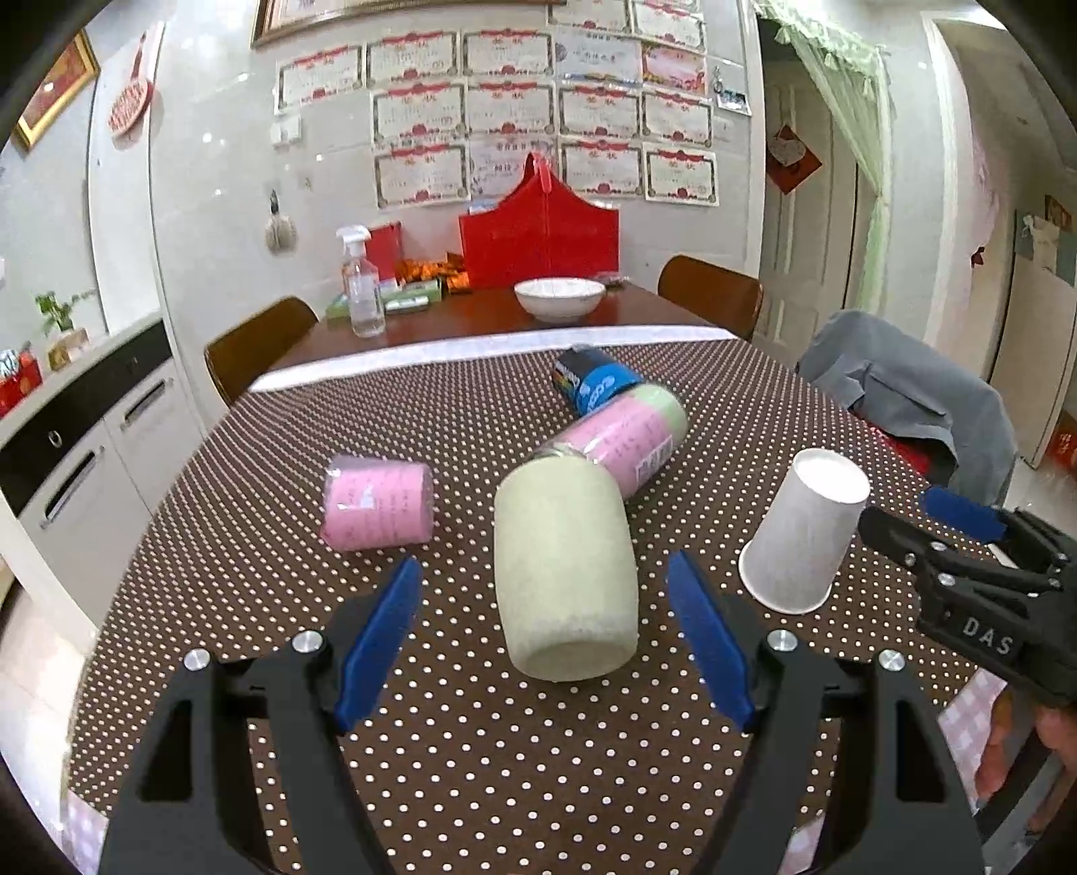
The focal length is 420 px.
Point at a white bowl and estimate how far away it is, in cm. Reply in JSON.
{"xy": [559, 299], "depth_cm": 68.0}
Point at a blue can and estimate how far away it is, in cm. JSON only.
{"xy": [589, 377], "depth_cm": 38.0}
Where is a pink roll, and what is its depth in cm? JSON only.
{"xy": [379, 503], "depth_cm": 25.3}
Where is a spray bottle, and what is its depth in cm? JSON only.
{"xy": [361, 274], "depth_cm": 68.2}
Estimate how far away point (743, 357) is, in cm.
57.3
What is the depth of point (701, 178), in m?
1.107
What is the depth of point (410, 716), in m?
0.179
